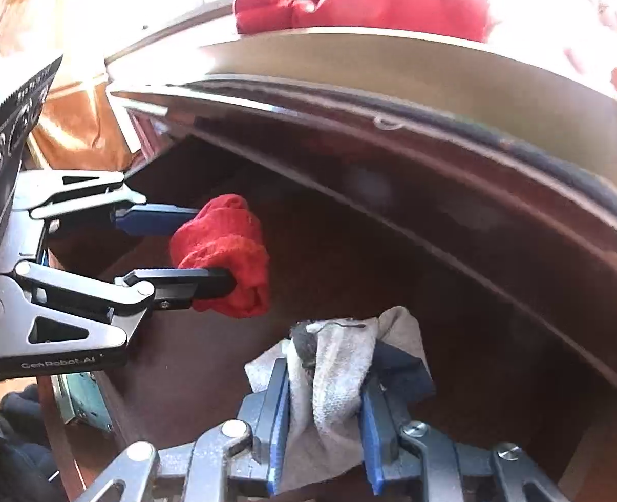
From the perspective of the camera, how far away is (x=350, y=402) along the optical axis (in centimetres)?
8.5

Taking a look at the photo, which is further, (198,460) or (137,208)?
(137,208)

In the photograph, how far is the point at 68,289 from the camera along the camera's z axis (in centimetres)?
7.5

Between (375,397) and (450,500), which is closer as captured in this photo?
(450,500)

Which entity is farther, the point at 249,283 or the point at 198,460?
the point at 249,283

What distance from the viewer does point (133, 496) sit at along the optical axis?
0.043m

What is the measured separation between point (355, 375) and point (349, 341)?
0.011 meters

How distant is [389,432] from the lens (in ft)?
0.223

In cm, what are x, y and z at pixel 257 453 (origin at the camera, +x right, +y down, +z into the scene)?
(-1.3, 4.7, 6.3)

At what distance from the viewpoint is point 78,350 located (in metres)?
0.066

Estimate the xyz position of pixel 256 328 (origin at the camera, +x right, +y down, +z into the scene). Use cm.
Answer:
(-3.8, 5.6, 22.5)

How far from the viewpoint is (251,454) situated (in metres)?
0.064

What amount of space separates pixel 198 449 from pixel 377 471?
0.138 feet

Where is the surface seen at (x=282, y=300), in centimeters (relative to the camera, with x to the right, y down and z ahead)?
(-2.0, 3.7, 23.8)

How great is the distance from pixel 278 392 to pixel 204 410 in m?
0.135

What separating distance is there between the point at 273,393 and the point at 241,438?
21mm

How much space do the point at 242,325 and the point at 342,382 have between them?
15.5 centimetres

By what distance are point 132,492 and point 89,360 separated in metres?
0.040

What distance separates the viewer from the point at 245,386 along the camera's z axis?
0.641 feet

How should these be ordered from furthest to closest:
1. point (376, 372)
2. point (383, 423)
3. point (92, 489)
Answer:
1. point (376, 372)
2. point (383, 423)
3. point (92, 489)

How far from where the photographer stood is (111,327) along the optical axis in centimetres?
7.8

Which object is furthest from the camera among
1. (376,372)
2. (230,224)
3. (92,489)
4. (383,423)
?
(230,224)

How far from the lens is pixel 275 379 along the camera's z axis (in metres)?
0.093
